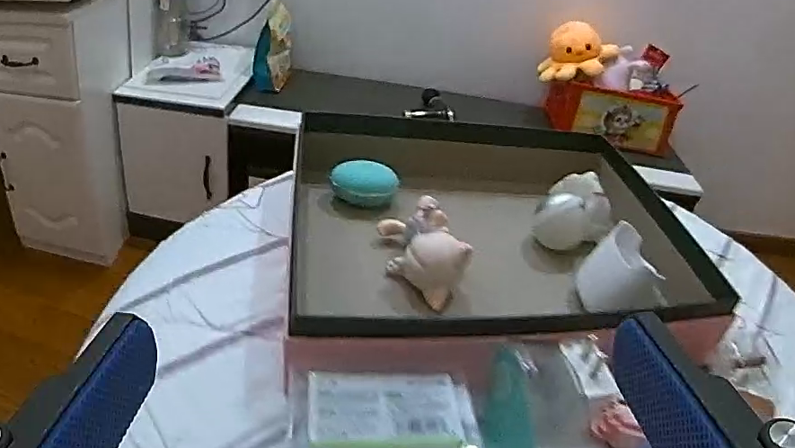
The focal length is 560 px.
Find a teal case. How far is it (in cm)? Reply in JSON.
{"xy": [363, 183], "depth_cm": 41.6}
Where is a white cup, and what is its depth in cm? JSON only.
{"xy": [618, 273], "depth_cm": 32.4}
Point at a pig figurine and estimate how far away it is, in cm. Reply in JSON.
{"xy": [434, 263], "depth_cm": 33.1}
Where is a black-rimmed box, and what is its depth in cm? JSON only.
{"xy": [508, 327], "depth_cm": 26.4}
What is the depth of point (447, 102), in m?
1.443
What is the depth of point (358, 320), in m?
0.255
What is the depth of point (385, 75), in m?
1.528
